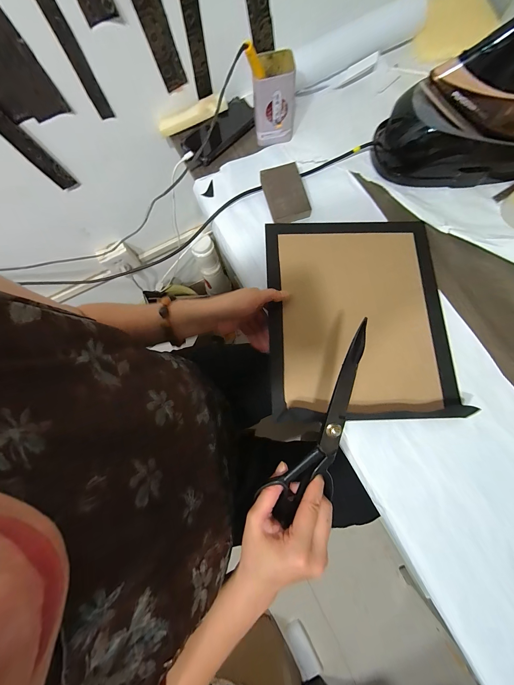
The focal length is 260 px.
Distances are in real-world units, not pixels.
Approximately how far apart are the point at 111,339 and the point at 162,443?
110 millimetres

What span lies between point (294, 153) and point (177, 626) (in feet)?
2.31

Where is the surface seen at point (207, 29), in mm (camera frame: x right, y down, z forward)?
(-88, -557, 462)

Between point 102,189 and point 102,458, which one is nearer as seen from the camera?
point 102,458

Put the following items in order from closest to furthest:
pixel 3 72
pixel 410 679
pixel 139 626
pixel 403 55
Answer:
1. pixel 139 626
2. pixel 3 72
3. pixel 403 55
4. pixel 410 679

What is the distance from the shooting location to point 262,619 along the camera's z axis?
903 mm

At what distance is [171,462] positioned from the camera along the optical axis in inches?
9.36

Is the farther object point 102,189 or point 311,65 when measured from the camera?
point 102,189

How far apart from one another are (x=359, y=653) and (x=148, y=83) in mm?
1718

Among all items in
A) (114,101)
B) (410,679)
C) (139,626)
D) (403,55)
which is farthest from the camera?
(410,679)

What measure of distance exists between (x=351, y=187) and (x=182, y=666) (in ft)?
2.43

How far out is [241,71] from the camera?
52.0cm

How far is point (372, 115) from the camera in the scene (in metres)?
0.54

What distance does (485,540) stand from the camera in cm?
34.6

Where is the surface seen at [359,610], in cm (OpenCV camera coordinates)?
(36.7, 96.5, 93.4)

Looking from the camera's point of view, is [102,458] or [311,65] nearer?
[102,458]

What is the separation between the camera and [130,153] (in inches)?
22.70

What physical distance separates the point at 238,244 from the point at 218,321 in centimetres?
20.8

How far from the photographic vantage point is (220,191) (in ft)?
1.70

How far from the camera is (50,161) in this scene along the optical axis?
20.53 inches

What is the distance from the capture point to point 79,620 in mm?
144

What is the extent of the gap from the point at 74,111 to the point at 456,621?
3.327ft

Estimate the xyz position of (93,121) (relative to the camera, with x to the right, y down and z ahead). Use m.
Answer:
(-0.318, -0.430, 0.505)
